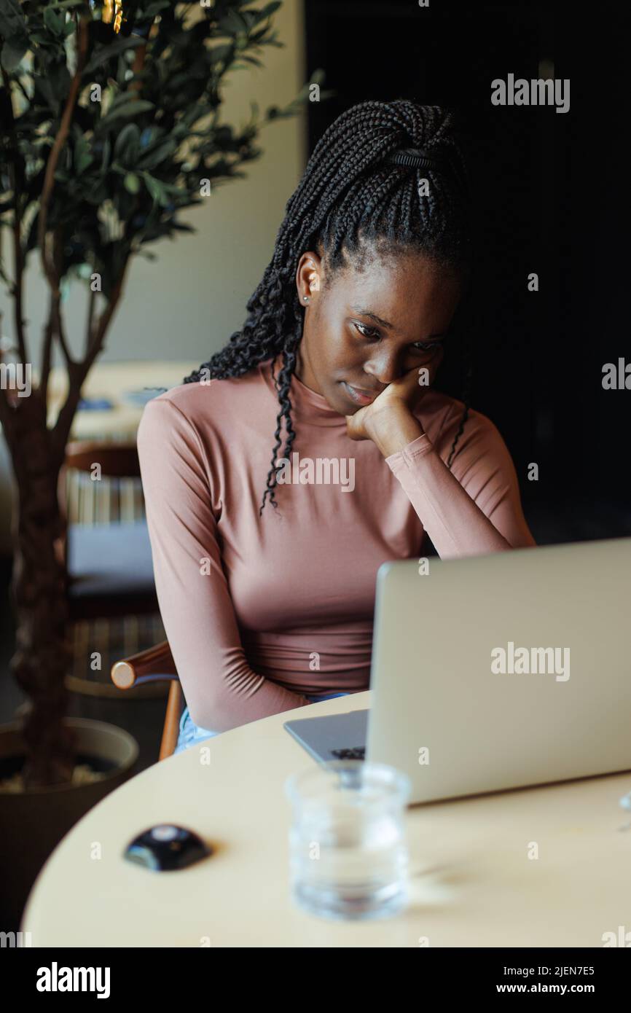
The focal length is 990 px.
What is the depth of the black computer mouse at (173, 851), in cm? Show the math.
Opposite edges: (123, 852), (212, 852)
Real size ~ 6.6 cm
Size in pixels = 212 - 123 = 89 px
Depth = focal length * real size / size in pixels = 990 * 6.6 / 89 = 73.4 cm
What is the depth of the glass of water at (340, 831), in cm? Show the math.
Opposite edges: (351, 763), (351, 920)
Real size ~ 10.8 cm
Size in pixels = 920 - 763 = 157 px
Depth = focal length * real size / size in pixels = 990 * 10.8 / 157 = 68.1 cm
